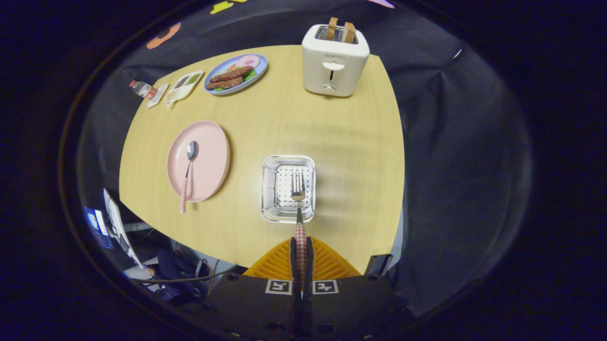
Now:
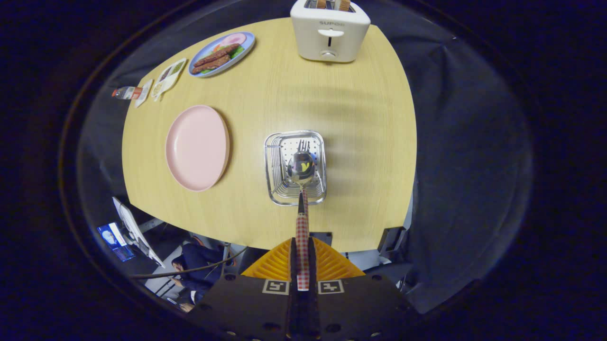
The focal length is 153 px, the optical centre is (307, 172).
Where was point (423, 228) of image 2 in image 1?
[412, 260]
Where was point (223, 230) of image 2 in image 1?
[209, 243]
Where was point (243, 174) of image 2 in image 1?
[238, 193]
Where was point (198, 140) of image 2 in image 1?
[201, 154]
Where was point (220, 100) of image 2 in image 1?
[228, 119]
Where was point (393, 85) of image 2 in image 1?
[386, 120]
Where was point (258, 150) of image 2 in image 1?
[255, 172]
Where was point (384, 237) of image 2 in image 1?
[371, 263]
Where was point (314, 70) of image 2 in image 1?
[316, 104]
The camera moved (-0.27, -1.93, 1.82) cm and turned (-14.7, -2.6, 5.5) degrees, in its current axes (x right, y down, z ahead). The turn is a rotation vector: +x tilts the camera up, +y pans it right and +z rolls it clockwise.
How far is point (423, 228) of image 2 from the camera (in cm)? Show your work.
In image 1: (412, 260)
Lens distortion: too large to triangulate
Depth ≈ 54.1 cm
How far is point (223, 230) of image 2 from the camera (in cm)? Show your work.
In image 1: (209, 243)
Lens distortion: too large to triangulate
Depth ≈ 31.4 cm
